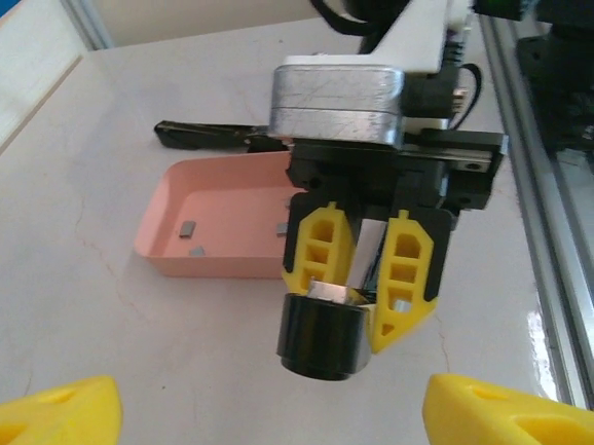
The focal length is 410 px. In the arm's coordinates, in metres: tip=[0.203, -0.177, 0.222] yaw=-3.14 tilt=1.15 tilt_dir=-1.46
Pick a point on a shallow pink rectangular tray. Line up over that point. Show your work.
Shallow pink rectangular tray: at (236, 195)
Where the gripper would land: below the image
Error right in the image ~ -0.089 m
Error up in the image ~ 0.294 m
Image right, in the arm's axes = (cos(yaw), sin(yaw)) = (cos(-3.14), sin(-3.14)) = (-1.000, -0.002)
Image up, in the arm's axes = (-sin(yaw), cos(yaw)) = (0.002, -1.000)
Move = error right * image right + error up * image up = -0.089 * (-1.000, -0.002) + 0.294 * (0.002, -1.000) = (0.090, -0.294) m
New position = tip + move = (0.203, -0.177) + (0.090, -0.294) = (0.293, -0.471) m
Distance to move = sqrt(0.090**2 + (-0.294)**2) = 0.307 m
Lined up already (within 0.02 m)? 0.307 >= 0.02, so no
